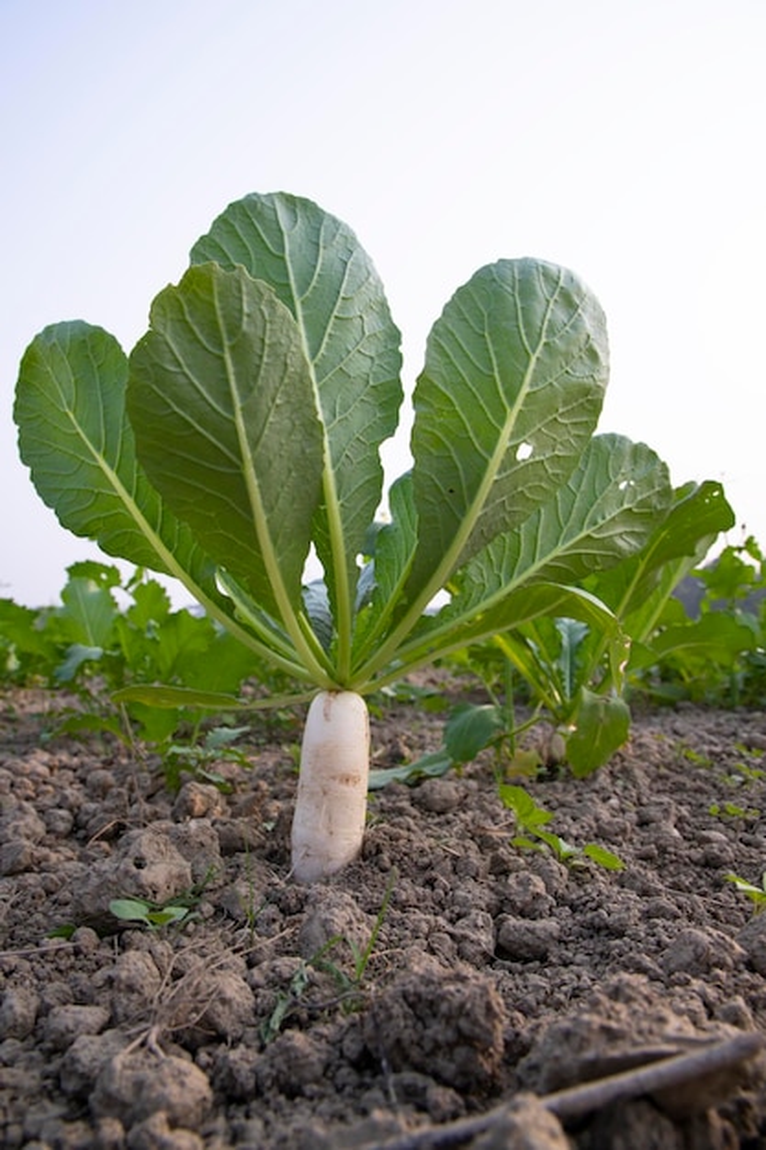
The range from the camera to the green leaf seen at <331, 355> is 86.3 centimetres.
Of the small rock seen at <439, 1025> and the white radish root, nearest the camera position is the small rock.
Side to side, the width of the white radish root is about 4.5 centimetres.
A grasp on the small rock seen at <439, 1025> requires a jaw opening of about 6.7 centimetres.
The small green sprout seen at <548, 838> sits 88.6 centimetres from the camera.
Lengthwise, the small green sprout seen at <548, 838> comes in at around 9.7 centimetres.
